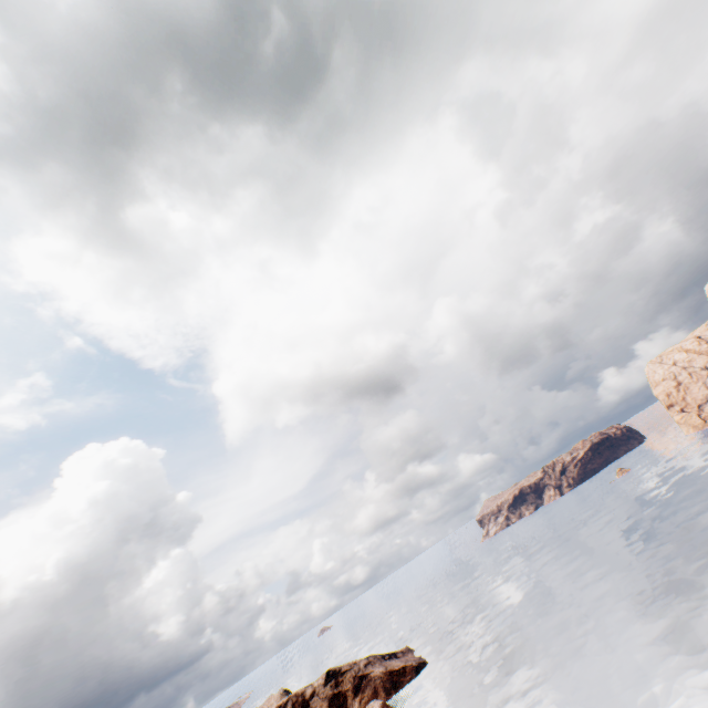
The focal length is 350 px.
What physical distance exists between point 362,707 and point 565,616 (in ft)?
152

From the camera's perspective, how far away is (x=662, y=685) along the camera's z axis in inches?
1346

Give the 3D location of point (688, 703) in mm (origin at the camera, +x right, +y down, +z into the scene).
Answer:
(29068, 30318, 30750)

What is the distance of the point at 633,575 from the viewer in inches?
2266

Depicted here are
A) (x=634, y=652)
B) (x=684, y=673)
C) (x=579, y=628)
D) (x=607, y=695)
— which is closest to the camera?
(x=684, y=673)

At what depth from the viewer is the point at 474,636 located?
75688 millimetres

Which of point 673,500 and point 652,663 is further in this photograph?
point 673,500

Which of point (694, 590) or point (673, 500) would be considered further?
point (673, 500)

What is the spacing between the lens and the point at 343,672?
258ft

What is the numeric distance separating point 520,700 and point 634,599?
21884 millimetres

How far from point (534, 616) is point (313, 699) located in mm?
50270

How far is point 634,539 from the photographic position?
2798 inches

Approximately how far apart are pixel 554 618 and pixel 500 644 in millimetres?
11320

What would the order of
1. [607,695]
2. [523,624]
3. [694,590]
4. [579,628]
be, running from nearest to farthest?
[607,695], [694,590], [579,628], [523,624]

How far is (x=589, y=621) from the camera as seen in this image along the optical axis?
53.1m

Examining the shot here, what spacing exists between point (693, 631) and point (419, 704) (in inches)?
1840

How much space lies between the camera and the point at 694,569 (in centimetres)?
4878

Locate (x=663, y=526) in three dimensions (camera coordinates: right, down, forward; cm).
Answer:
(5972, 3323, 6838)

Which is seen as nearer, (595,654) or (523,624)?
(595,654)

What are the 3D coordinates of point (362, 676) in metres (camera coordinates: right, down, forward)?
(1.80, 69.97, 76.81)

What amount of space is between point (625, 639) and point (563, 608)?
66.9 feet

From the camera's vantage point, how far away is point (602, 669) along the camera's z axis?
4144 cm

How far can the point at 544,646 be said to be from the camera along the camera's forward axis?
54.2m
